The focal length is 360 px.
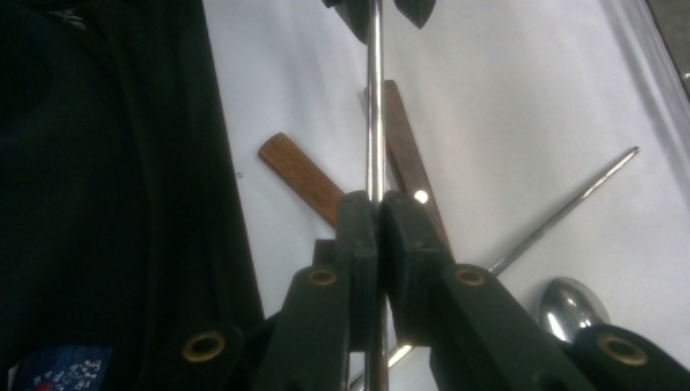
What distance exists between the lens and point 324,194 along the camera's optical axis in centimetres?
16.0

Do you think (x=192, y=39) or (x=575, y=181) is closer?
(x=575, y=181)

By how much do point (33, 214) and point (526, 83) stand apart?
25.9 centimetres

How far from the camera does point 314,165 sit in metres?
0.163

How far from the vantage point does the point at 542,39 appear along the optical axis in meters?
0.199

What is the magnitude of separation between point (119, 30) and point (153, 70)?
0.047 meters

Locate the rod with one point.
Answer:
(375, 105)

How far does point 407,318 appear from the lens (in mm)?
70

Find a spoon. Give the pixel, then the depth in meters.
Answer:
(568, 308), 0.159 meters

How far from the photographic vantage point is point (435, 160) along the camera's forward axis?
0.179 m

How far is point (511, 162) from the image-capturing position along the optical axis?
18.2cm

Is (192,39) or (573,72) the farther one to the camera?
(192,39)

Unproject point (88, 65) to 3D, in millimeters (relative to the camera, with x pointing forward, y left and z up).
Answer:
(225, 164, 83)

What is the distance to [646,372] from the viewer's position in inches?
1.79

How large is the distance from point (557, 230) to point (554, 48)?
0.104 meters

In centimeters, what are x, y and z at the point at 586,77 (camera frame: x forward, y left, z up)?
(19.6, -13.5, 6.6)

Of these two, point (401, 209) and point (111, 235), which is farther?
point (111, 235)

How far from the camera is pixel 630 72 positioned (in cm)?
19.8

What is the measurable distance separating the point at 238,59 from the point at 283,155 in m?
0.062
